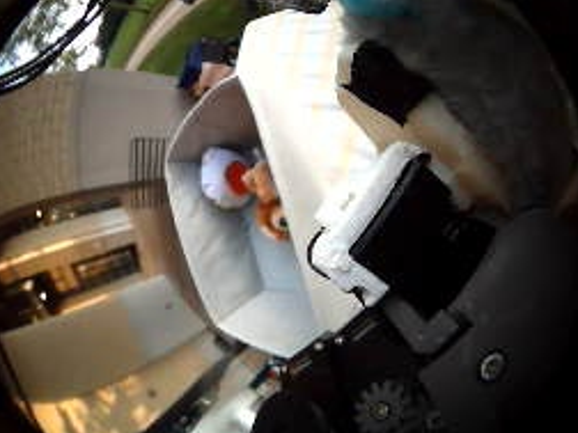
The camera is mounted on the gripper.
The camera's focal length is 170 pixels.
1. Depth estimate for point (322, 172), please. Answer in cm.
Close to 25.9 cm.
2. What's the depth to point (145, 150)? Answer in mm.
Roughly 895 mm.
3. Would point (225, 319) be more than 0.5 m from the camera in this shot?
no
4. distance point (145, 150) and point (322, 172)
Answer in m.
It's about 1.254 m.
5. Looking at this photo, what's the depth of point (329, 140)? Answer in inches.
Roughly 10.4 in.
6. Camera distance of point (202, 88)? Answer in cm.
Roughly 94.4 cm from the viewpoint.
